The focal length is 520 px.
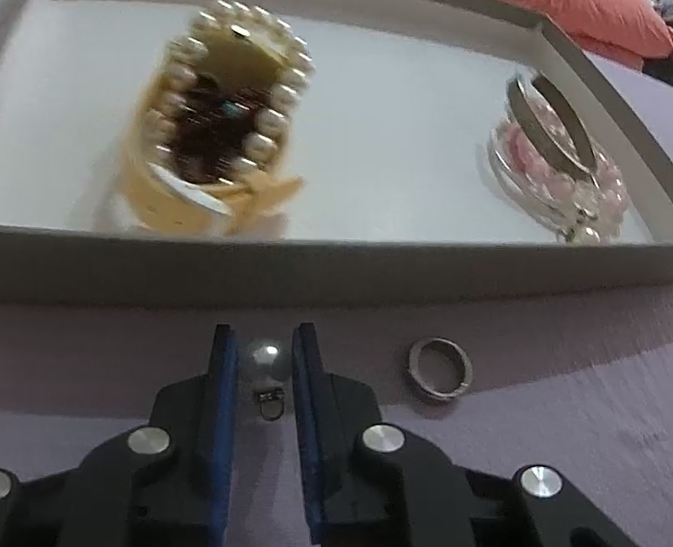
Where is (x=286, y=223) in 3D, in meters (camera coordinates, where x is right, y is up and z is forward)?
(-0.017, 0.017, 0.172)

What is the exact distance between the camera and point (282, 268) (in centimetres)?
13.2

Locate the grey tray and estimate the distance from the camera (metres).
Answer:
(267, 268), 0.130 metres

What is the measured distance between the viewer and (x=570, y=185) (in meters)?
0.22

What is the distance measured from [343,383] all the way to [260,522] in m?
0.05

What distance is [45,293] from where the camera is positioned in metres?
0.12

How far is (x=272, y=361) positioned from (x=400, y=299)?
0.187 feet

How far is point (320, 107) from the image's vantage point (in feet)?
0.71

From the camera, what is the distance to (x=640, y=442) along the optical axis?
0.547 feet

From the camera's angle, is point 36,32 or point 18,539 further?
point 36,32

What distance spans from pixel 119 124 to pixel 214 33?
0.171 feet

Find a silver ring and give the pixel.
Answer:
(440, 371)

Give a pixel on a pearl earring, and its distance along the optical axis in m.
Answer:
[265,361], 0.118 m

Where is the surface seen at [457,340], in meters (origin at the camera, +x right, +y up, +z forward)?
(0.040, -0.022, 0.167)

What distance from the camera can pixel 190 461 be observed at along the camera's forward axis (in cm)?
7.8

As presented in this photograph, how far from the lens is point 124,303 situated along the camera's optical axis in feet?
0.43

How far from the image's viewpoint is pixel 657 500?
0.15 m

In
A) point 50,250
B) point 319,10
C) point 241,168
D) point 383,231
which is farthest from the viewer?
point 319,10

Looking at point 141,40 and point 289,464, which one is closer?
point 289,464

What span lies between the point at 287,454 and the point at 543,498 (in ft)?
0.24
